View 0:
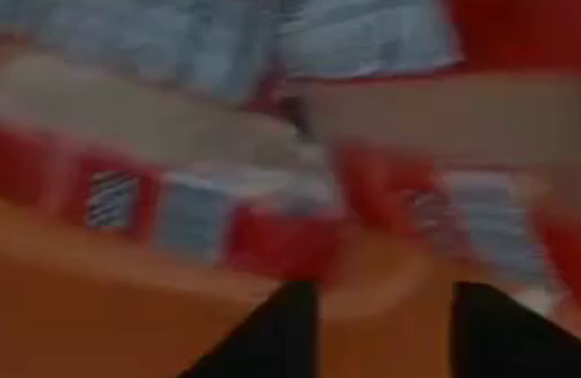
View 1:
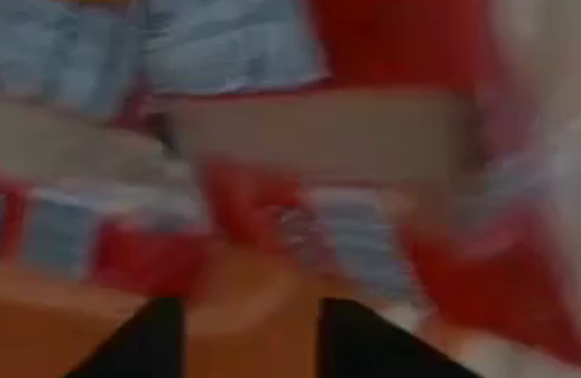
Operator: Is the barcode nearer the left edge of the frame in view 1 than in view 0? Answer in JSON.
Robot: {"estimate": "yes"}
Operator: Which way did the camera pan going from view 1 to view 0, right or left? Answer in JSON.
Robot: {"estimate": "left"}
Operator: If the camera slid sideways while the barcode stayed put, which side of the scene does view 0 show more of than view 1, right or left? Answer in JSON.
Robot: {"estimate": "left"}
